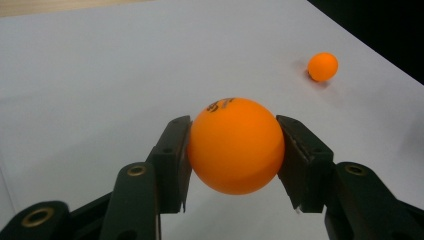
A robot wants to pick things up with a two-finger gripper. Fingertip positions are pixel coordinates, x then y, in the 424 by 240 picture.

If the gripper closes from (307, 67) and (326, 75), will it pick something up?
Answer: No

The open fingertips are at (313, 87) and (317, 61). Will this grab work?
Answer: Yes

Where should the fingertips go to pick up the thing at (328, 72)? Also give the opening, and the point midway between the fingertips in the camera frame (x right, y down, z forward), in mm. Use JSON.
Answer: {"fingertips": [[300, 64], [333, 82]], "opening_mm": 54, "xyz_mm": [152, -68, 315]}

